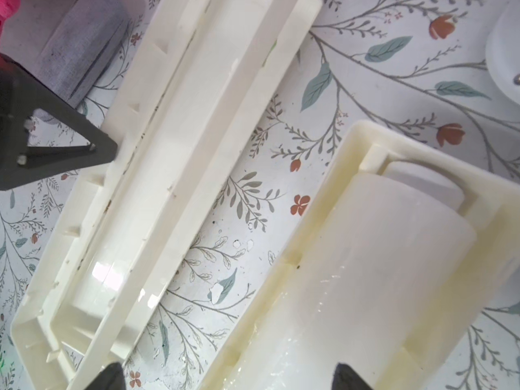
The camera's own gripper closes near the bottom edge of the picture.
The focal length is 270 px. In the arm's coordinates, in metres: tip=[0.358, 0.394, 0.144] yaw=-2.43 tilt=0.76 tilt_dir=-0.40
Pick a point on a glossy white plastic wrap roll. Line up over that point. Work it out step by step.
Glossy white plastic wrap roll: at (393, 241)
Spot straight below the gripper: (271, 348)
Offset right in the image ≈ 0.061 m
Offset up in the image ≈ 0.049 m
Image right, in the arm's axes = (cos(yaw), sin(yaw)) = (cos(-2.43), sin(-2.43)) = (-0.757, -0.653)
Image up, in the arm's axes = (-sin(yaw), cos(yaw)) = (0.653, -0.757)
Move = offset right × image right + offset up × image up = 0.061 × (-0.757, -0.653) + 0.049 × (0.653, -0.757) = (-0.014, -0.077) m
New position = tip + move = (0.358, 0.394) + (-0.014, -0.077) = (0.344, 0.317) m
Length of the move = √((-0.014)² + (-0.077)²) = 0.078 m
Lined up to begin with (within 0.02 m)? 0.078 ≥ 0.02, so no
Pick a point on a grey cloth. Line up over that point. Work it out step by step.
Grey cloth: at (80, 49)
Spot straight below the gripper: (271, 348)
Offset right in the image ≈ -0.207 m
Offset up in the image ≈ 0.260 m
Image right, in the arm's axes = (cos(yaw), sin(yaw)) = (cos(-2.43), sin(-2.43)) = (-0.757, -0.653)
Image up, in the arm's axes = (-sin(yaw), cos(yaw)) = (0.653, -0.757)
Move = offset right × image right + offset up × image up = -0.207 × (-0.757, -0.653) + 0.260 × (0.653, -0.757) = (0.326, -0.062) m
New position = tip + move = (0.358, 0.394) + (0.326, -0.062) = (0.684, 0.332) m
Length of the move = √(0.326² + (-0.062)²) = 0.332 m
Lined up to begin with (within 0.02 m)? 0.332 ≥ 0.02, so no
